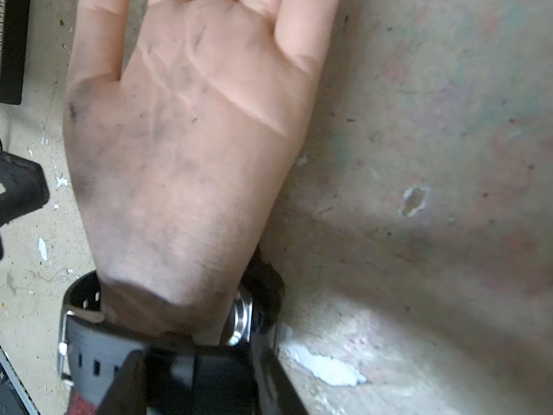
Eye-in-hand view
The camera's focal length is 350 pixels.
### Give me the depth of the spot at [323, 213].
5.4in

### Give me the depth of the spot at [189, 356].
3.5in

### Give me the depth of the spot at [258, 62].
3.9in

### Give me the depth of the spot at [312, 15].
3.9in

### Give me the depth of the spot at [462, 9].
4.4in

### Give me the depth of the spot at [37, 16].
8.8in

